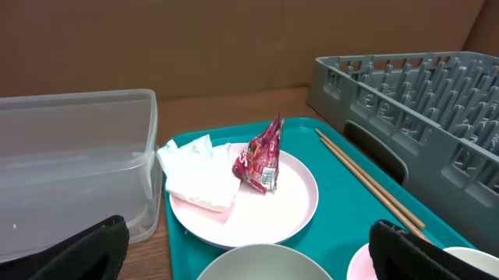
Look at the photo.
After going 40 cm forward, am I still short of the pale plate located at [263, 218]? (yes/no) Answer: no
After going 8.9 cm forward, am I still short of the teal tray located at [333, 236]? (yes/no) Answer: yes
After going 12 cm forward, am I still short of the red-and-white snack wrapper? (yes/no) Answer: yes
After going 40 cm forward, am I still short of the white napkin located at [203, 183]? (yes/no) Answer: no
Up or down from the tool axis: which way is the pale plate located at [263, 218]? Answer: down
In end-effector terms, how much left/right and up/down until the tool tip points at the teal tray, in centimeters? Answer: 9.5 cm right / 15.3 cm down
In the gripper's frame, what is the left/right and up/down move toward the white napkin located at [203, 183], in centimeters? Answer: 5.6 cm left / 10.8 cm down
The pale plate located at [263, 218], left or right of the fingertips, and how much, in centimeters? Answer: 1.6 cm right
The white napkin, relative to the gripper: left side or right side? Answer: left
